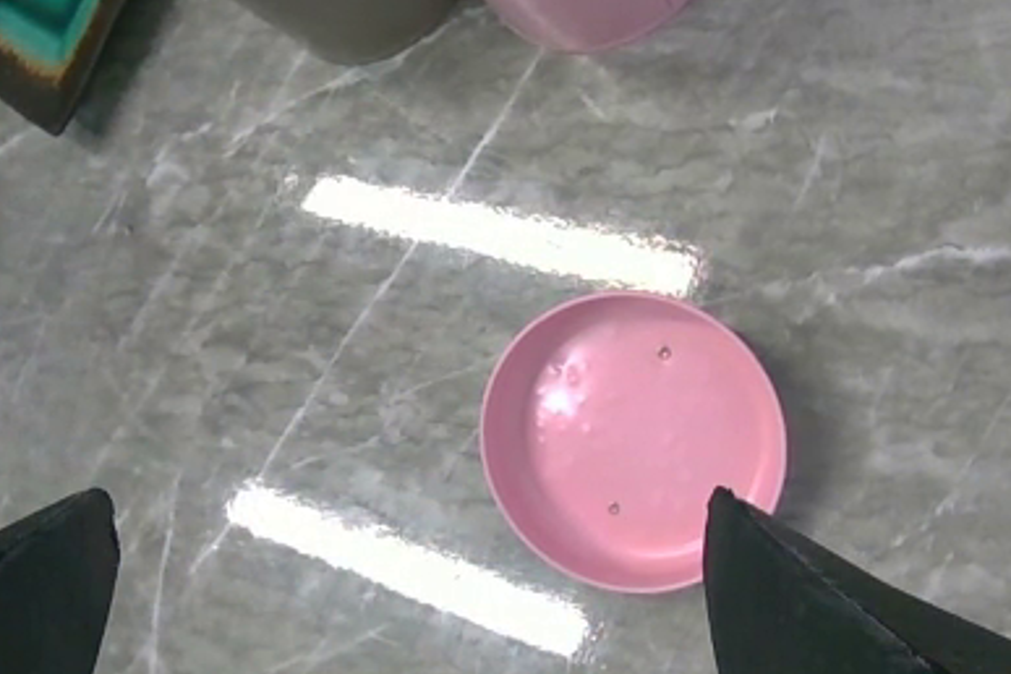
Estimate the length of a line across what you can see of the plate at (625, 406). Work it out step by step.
Actual span: about 11.0 cm
Edge pixels: (525, 541), (732, 334)
Span in pixels = sqrt((732 - 525)^2 + (541 - 334)^2) = 293 px
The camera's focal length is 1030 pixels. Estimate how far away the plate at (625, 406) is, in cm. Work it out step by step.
Depth = focal length * actual span / span in pixels = 1030 * 11.0 / 293 = 38.7 cm
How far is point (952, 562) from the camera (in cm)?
35.3
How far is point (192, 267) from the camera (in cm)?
50.0
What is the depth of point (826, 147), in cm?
37.7
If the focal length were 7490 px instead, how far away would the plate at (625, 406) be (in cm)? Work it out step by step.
Depth = focal length * actual span / span in pixels = 7490 * 11.0 / 293 = 281.2 cm
